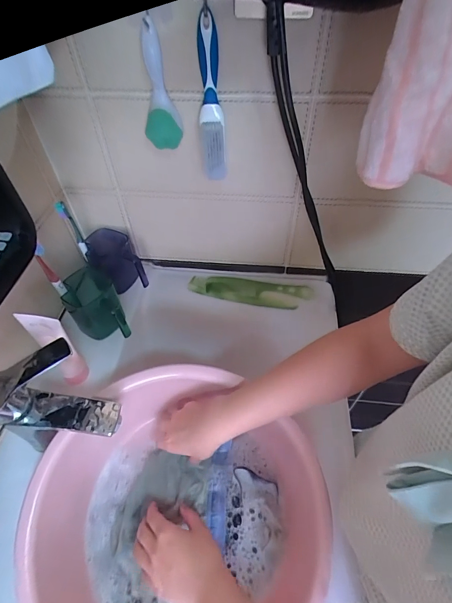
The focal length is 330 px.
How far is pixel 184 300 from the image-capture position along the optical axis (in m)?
0.652

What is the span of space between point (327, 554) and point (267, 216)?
18.84 inches

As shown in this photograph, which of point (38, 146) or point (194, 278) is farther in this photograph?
point (194, 278)

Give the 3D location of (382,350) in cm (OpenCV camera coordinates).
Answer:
(16.7, 5.2, 35.1)

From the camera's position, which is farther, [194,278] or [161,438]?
[194,278]

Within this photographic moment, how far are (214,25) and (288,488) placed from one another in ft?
1.948

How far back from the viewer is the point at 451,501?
181mm

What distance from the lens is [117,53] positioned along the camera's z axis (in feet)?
1.319

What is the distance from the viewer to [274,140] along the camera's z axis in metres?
0.500

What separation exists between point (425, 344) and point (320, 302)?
0.362 metres

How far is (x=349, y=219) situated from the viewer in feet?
1.820

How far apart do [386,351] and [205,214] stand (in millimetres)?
372

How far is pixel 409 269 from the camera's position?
62.7cm

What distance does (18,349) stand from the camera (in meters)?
0.492

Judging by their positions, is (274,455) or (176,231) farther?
(176,231)

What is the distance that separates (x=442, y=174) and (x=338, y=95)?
0.207 meters

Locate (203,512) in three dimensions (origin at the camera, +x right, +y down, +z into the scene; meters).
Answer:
(-0.033, 0.299, 0.466)

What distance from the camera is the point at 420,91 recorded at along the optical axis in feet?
0.772

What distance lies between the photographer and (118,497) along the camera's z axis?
1.572ft

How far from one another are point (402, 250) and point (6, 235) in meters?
0.600

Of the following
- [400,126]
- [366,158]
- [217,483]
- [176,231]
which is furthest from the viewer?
[176,231]

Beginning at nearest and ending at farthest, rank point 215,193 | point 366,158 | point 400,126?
point 400,126, point 366,158, point 215,193

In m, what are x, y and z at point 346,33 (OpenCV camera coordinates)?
(0.128, -0.284, 0.348)
